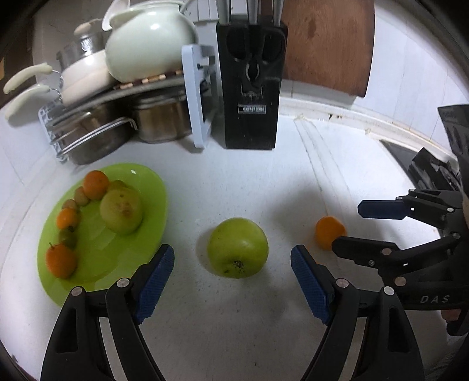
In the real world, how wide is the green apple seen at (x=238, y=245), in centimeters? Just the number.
5

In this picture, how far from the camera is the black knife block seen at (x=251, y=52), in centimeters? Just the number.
16

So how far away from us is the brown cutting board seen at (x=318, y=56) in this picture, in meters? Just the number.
0.26

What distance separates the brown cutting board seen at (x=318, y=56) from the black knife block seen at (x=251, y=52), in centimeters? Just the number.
23

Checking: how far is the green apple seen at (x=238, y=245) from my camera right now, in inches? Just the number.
5

